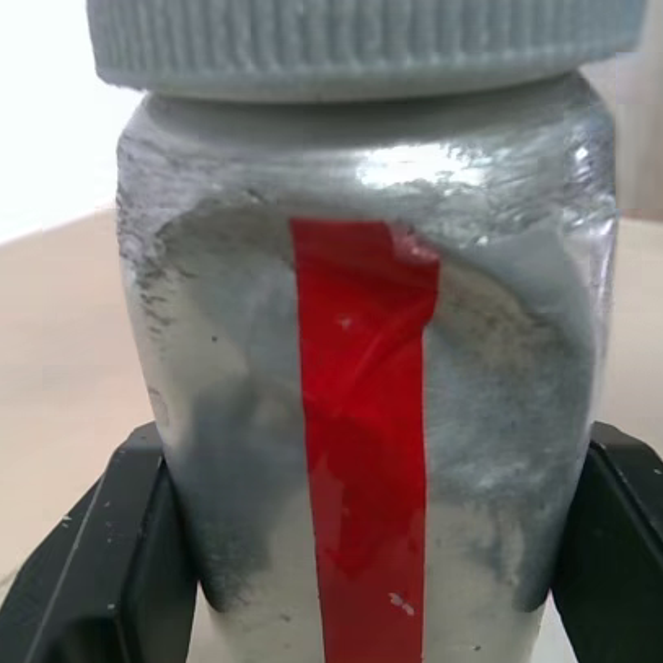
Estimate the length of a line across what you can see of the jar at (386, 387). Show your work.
Real size ≈ 4.6 cm
Endpoints: (149, 387), (595, 387)
Size in the image = 595 - 149 = 446 px
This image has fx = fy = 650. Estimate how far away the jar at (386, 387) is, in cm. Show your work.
Depth = focal length * real size / size in the image = 650 * 4.6 / 446 = 6.7 cm
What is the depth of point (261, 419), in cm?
6.2
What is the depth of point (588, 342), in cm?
6.1
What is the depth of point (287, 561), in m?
0.070
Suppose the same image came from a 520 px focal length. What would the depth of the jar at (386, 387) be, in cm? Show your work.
Depth = focal length * real size / size in the image = 520 * 4.6 / 446 = 5.4 cm
